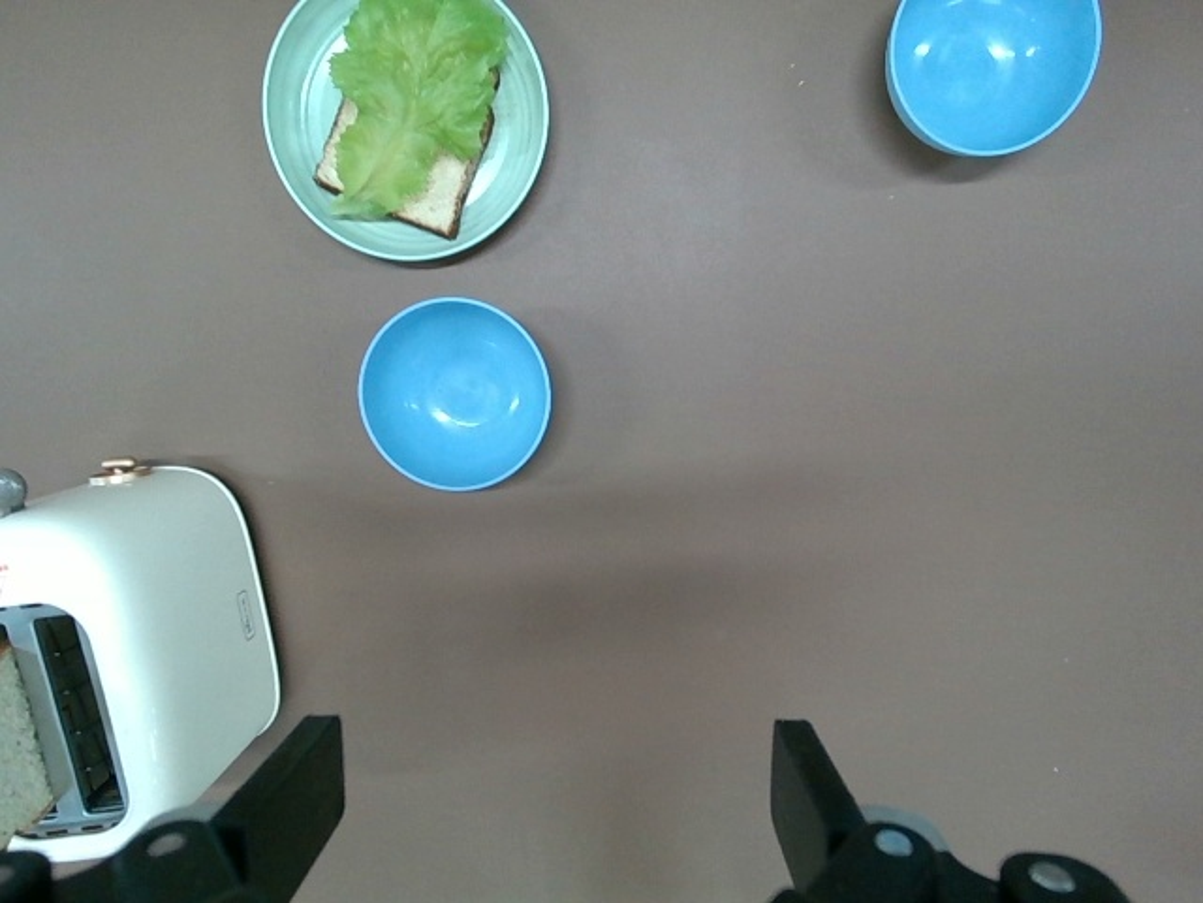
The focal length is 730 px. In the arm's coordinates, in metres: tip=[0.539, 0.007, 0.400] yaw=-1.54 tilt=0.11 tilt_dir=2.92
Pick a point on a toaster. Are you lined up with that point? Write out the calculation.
Toaster: at (136, 621)
Spot straight below the gripper: (608, 435)
Gap right in the image ≈ -0.282 m
Gap up in the image ≈ -0.081 m
Image right, in the arm's axes = (cos(yaw), sin(yaw)) = (cos(-1.54), sin(-1.54)) = (0.031, -1.000)
Image up, in the arm's axes = (-sin(yaw), cos(yaw)) = (1.000, 0.031)
Move = gap right × image right + gap up × image up = -0.282 × (0.031, -1.000) + (-0.081) × (1.000, 0.031) = (-0.090, 0.279) m
Target = tip + move = (0.539, 0.007) + (-0.090, 0.279) = (0.449, 0.286) m
Length of the move = √((-0.090)² + 0.279²) = 0.293 m
Lined up (within 0.02 m)? 0.293 ≥ 0.02, so no
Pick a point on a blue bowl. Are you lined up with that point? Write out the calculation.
Blue bowl: at (453, 377)
Spot straight below the gripper: (608, 435)
Gap right in the image ≈ -0.116 m
Gap up in the image ≈ 0.049 m
Image right, in the arm's axes = (cos(yaw), sin(yaw)) = (cos(-1.54), sin(-1.54)) = (0.031, -1.000)
Image up, in the arm's axes = (-sin(yaw), cos(yaw)) = (1.000, 0.031)
Move = gap right × image right + gap up × image up = -0.116 × (0.031, -1.000) + 0.049 × (1.000, 0.031) = (0.045, 0.118) m
Target = tip + move = (0.539, 0.007) + (0.045, 0.118) = (0.584, 0.125) m
Length of the move = √(0.045² + 0.118²) = 0.126 m
Lined up (within 0.02 m)? 0.126 ≥ 0.02, so no
